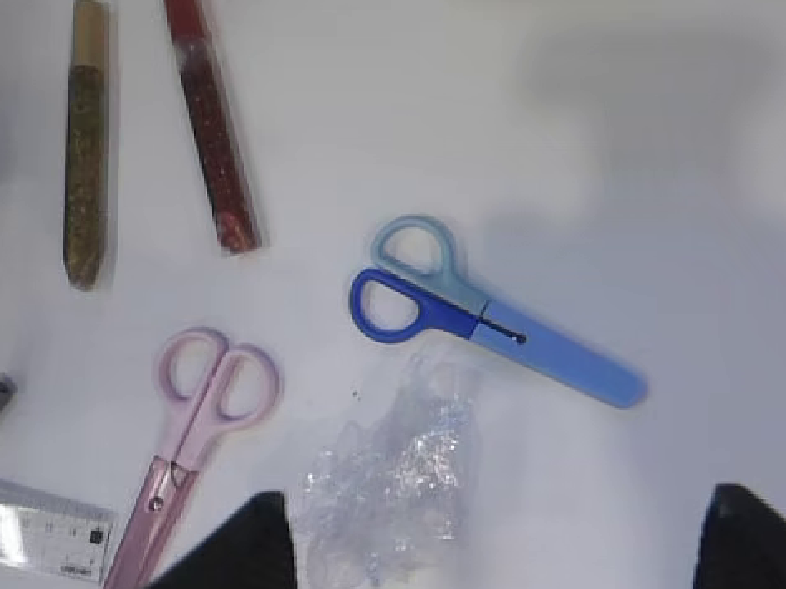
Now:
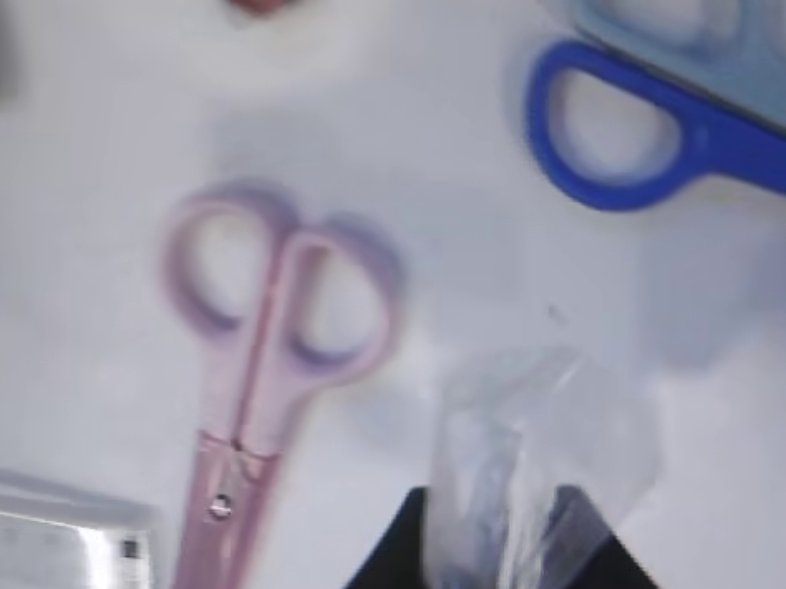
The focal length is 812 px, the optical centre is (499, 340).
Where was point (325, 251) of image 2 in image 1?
[243, 358]
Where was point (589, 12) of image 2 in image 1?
[380, 258]
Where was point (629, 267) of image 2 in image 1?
[394, 373]
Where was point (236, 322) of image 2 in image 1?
[188, 397]
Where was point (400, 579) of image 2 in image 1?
on the gripper
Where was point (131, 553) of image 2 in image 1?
[95, 539]
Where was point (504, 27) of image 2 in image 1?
[344, 260]
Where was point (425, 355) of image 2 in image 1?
[287, 417]
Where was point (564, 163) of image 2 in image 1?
[367, 322]
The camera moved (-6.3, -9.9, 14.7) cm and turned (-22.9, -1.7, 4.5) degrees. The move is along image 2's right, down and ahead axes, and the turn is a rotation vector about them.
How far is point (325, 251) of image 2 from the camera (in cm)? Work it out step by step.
Same point in image 1: (243, 358)
Lens distortion: small
Corrected for the turn = (243, 358) rotated by (22.9, 1.7, -4.5) degrees = (242, 41)
Disparity in y = 41 - 251 = -210 px
Pixels from centre = 41 - 340 = -299 px
Depth = (focal length × move down - pixels from centre × move ahead) / disparity = (812 × (-9.9) - (-299) × 14.7) / (-210) = (-8038.8 - (-4395.3)) / (-210) = -3643.5 / (-210) = 17.4 cm
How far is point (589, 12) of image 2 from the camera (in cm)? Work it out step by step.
Same point in image 1: (380, 258)
Lens distortion: small
Corrected for the turn = (380, 258) rotated by (22.9, 1.7, -4.5) degrees = (370, -92)
Disparity in x = 370 - 589 = -219 px
Pixels from centre = 370 - 499 = -129 px
Depth = (focal length × move right - pixels from centre × move ahead) / disparity = (812 × (-6.3) - (-129) × 14.7) / (-219) = (-5115.6 - (-1896.3)) / (-219) = -3219.3 / (-219) = 14.7 cm
